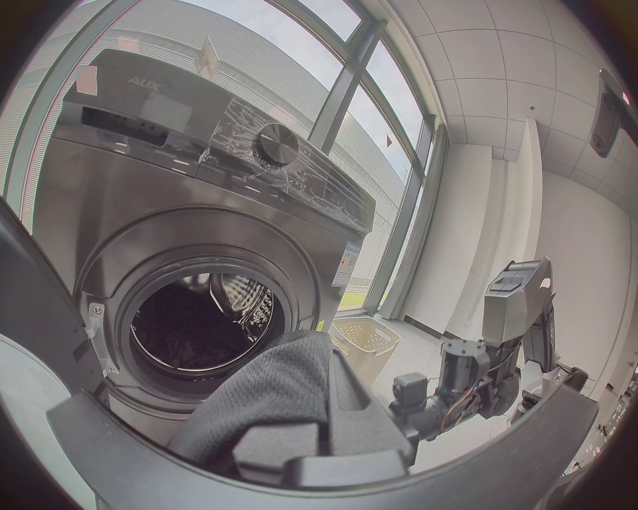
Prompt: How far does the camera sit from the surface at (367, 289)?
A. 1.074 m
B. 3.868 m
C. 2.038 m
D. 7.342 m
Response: C

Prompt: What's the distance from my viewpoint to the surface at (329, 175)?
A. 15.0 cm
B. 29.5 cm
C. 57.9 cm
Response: B

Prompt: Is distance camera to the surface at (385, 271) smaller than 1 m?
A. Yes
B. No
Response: B

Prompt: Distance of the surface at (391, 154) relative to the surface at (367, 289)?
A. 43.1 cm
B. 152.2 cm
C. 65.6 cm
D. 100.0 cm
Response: B

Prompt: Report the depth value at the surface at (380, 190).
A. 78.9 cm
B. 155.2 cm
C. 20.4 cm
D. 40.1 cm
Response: B

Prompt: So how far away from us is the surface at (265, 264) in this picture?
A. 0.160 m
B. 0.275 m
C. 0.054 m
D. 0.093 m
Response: B

